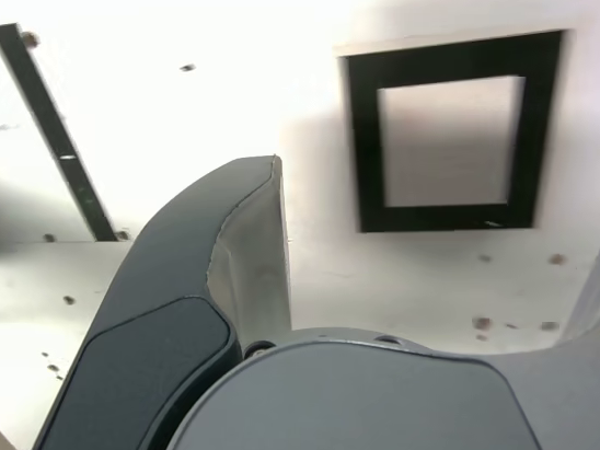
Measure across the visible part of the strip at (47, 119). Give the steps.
Physical size: about 14.8 cm
Opposite edges: (2, 25), (105, 240)
Size in pixels = sqrt((105 - 2)^2 + (240 - 25)^2) = 238 px
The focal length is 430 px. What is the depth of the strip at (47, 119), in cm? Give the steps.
Depth = focal length * physical size / size in pixels = 430 * 14.8 / 238 = 26.7 cm
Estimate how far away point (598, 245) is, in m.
0.235
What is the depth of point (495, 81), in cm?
19.9
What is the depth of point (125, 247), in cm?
30.9
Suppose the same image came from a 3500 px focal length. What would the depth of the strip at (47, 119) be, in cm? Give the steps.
Depth = focal length * physical size / size in pixels = 3500 * 14.8 / 238 = 217.6 cm
